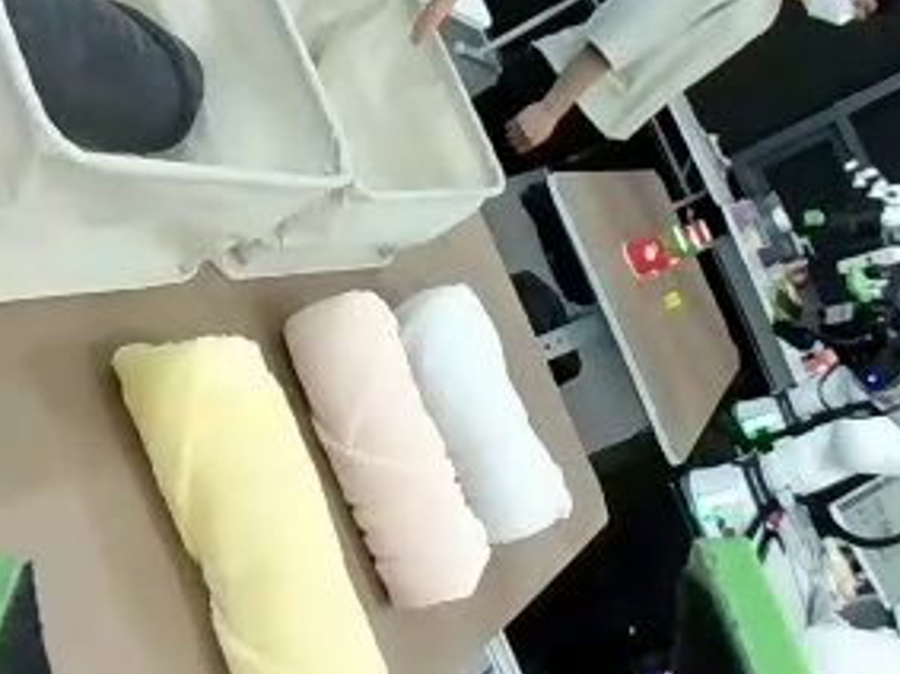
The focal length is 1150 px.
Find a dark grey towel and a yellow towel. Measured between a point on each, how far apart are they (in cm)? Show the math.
Dark grey towel: pixel (112, 77), depth ≈ 60.5 cm
Yellow towel: pixel (205, 398), depth ≈ 58.1 cm
Gap in the image plane ≈ 17.6 cm
Depth gap = 60.5 − 58.1 = 2.4 cm
Straight-line distance = √(gap in the image plane² + depth gap²) = √(17.6² + 2.4²) = 17.8 cm
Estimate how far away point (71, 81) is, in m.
0.573
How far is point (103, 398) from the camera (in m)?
0.599
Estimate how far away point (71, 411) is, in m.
0.573
